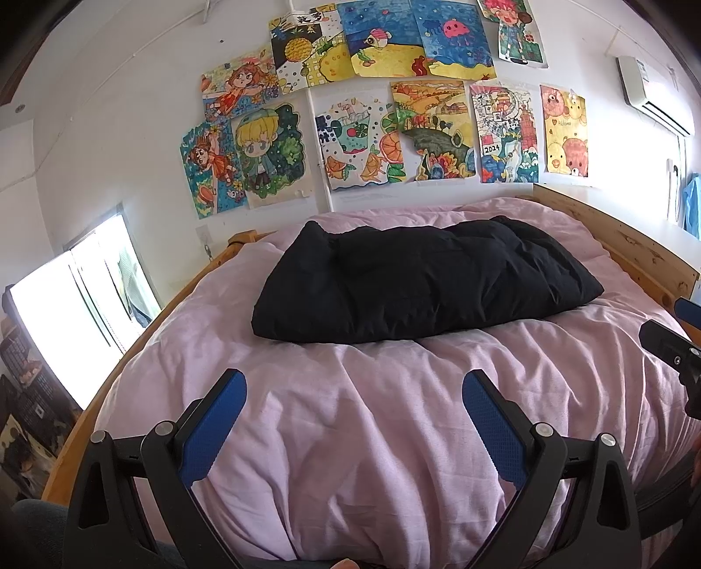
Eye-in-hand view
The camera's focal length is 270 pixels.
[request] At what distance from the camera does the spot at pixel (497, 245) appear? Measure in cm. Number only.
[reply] 30.3
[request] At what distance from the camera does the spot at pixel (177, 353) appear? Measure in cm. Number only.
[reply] 27.4
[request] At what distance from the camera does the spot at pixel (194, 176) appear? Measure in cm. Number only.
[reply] 70.5
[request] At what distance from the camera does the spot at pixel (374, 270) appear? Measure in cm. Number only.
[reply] 31.9
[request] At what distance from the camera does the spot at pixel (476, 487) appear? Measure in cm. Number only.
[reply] 13.6
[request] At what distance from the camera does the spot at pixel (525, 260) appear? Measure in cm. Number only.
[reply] 29.4
